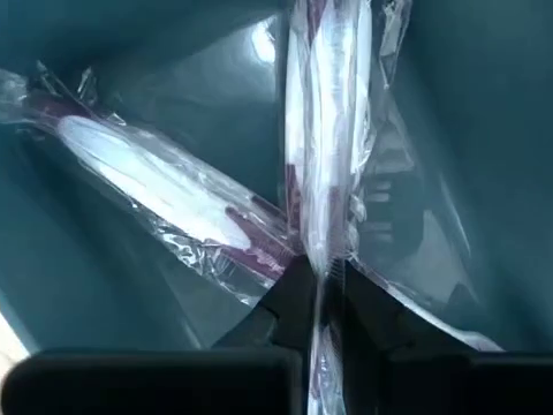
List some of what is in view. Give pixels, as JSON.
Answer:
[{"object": "wrapped toothbrush", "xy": [322, 127]}]

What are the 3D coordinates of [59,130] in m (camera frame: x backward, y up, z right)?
(-0.121, 0.024, -0.069)

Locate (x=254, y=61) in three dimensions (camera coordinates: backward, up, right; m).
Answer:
(-0.120, 0.047, -0.007)

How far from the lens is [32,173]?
0.393 feet

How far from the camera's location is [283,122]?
0.122 meters

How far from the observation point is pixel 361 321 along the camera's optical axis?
2.73 inches

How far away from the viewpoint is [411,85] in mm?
119

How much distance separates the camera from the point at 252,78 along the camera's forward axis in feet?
0.398

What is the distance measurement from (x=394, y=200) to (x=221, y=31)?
0.262 feet

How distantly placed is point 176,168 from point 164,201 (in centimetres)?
1.2

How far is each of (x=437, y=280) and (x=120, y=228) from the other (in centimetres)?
11.3

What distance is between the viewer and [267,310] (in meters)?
0.072

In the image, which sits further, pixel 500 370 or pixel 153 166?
pixel 153 166

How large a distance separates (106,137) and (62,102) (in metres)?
0.018

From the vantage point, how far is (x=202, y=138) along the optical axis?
0.416 ft

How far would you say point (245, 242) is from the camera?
12.5 cm

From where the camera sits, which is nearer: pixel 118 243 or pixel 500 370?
pixel 500 370

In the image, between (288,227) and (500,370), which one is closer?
(500,370)
